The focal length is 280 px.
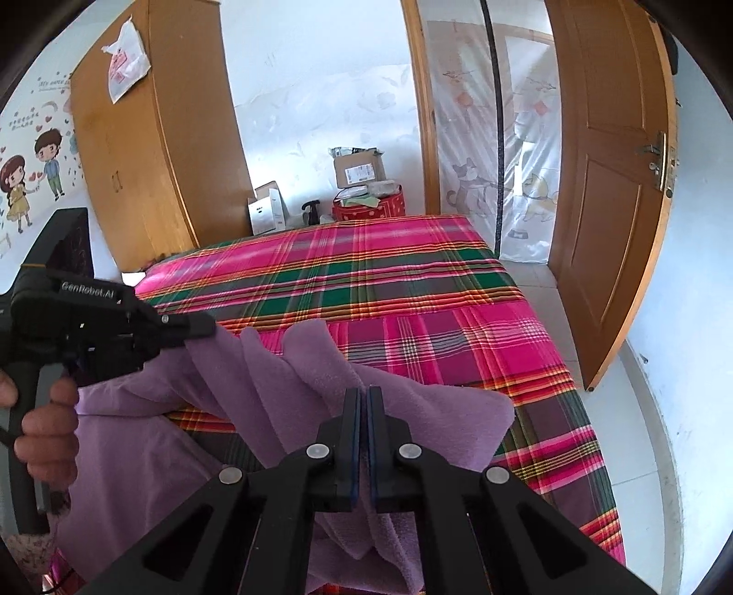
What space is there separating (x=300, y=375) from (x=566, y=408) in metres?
0.210

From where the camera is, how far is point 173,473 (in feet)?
0.556

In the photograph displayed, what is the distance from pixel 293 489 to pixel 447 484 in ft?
0.127

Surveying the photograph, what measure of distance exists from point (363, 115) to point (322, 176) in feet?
1.284

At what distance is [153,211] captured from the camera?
93.9cm

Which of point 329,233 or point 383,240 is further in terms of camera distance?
point 329,233

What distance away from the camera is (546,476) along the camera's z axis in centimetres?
14.6

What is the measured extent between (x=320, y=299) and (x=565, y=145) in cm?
167.4

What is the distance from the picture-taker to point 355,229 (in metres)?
0.519

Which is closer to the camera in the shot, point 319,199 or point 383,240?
point 383,240

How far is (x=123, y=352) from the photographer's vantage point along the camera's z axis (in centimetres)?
15.3

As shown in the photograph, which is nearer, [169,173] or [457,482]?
[457,482]

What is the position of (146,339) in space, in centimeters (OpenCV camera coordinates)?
(-15.5, 1.3, 15.5)

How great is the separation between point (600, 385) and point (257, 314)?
1.295 m

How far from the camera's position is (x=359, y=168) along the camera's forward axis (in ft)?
3.752

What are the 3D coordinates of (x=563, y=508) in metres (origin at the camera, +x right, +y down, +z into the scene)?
(0.135, 0.127, 0.122)

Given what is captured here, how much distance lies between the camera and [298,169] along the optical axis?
130.7 centimetres

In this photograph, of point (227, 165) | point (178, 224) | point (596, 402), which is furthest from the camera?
point (227, 165)

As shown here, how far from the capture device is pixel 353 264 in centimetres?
41.1

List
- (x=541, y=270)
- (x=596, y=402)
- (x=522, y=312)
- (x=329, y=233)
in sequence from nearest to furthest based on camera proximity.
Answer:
1. (x=522, y=312)
2. (x=329, y=233)
3. (x=596, y=402)
4. (x=541, y=270)

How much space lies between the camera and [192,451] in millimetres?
191

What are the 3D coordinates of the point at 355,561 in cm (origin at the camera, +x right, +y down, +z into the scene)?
(-0.6, 14.4, 12.3)

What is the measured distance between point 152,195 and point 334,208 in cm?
86.1
